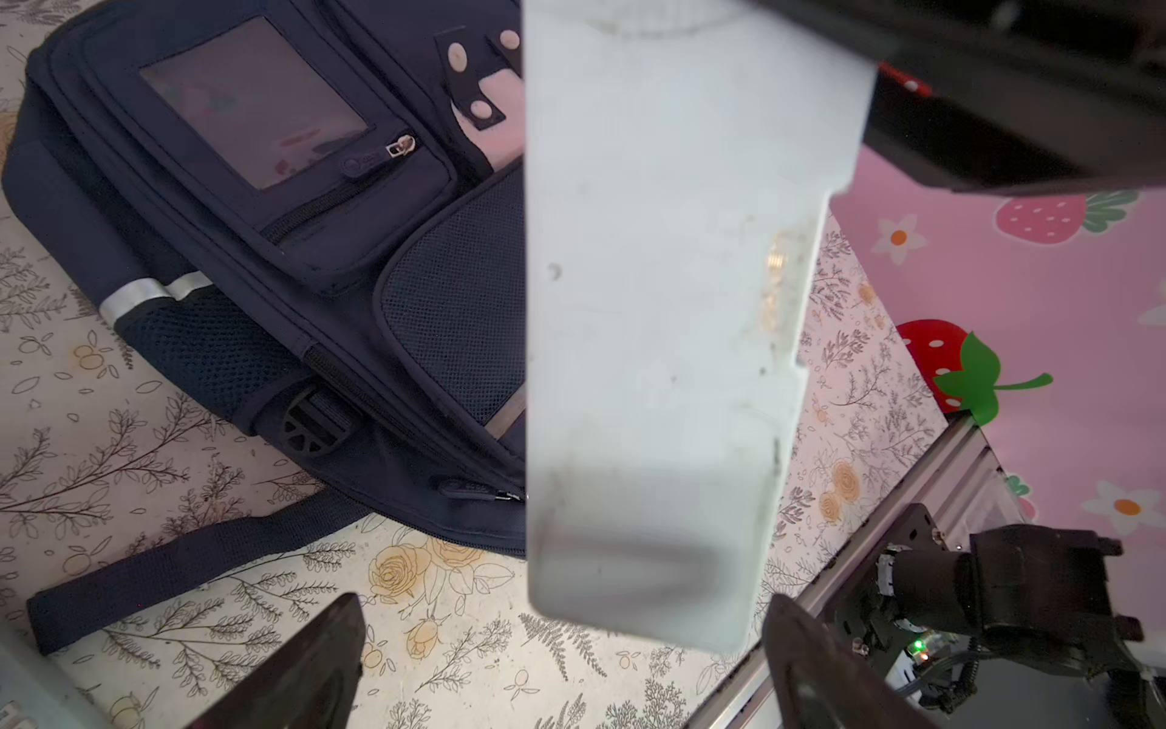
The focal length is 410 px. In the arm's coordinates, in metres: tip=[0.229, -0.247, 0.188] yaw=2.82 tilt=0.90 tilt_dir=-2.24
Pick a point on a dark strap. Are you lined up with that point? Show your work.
Dark strap: at (177, 568)
Spot straight below the gripper: (555, 614)
Error right in the image ≈ -0.129 m
Error up in the image ≈ 0.007 m
Image right, in the arm's axes = (cos(yaw), sin(yaw)) = (cos(2.82), sin(2.82)) = (-0.949, 0.316)
Image up, in the arm's axes = (-sin(yaw), cos(yaw)) = (-0.316, -0.949)
Move = error right · image right + error up · image up = -0.129 · (-0.949, 0.316) + 0.007 · (-0.316, -0.949) = (0.120, -0.047) m
Goal = tip + move = (0.229, -0.247) + (0.120, -0.047) = (0.349, -0.294) m
Distance to move = √(0.120² + (-0.047)²) = 0.129 m
Lined up (within 0.02 m)? 0.129 ≥ 0.02, so no
